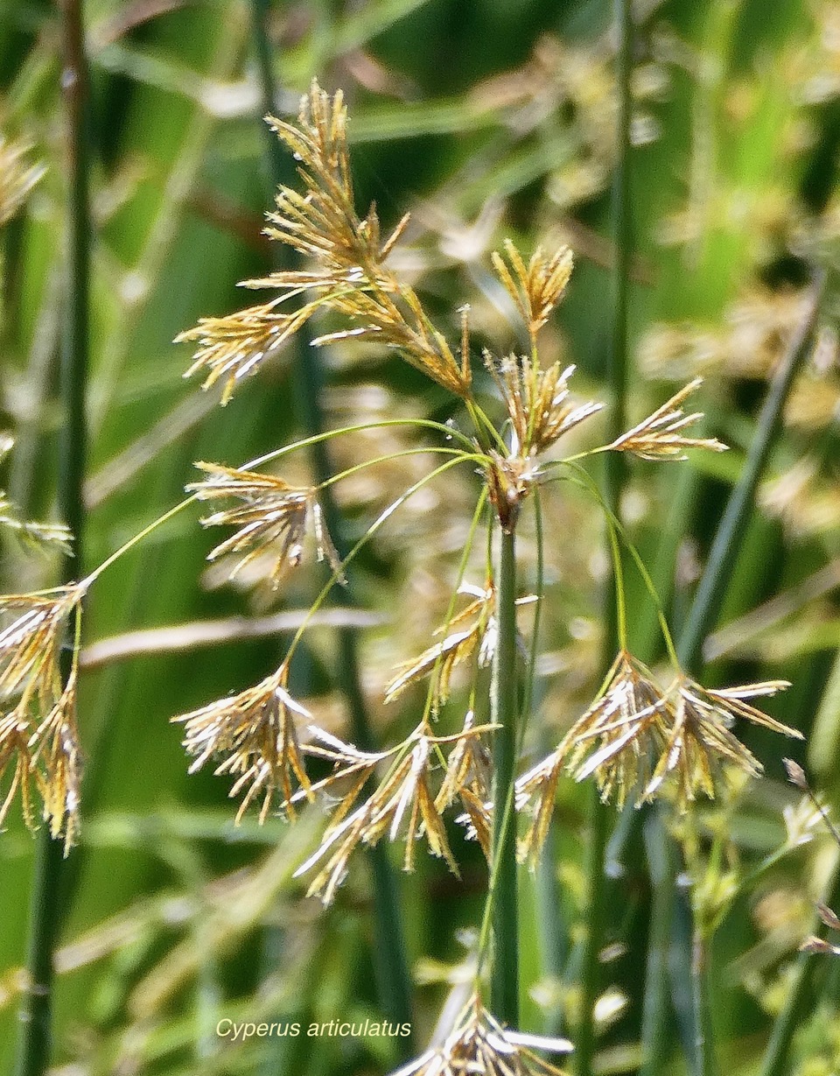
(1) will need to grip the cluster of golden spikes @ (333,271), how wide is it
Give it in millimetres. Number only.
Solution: 33
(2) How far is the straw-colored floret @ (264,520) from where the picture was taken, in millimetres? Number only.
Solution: 293
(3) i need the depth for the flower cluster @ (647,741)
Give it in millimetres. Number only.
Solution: 300
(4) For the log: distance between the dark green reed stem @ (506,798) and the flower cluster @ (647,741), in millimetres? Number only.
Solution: 26
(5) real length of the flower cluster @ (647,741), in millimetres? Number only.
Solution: 44
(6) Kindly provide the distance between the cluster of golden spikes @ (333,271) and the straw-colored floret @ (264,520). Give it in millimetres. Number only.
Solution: 38
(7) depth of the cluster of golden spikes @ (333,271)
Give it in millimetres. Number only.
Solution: 290
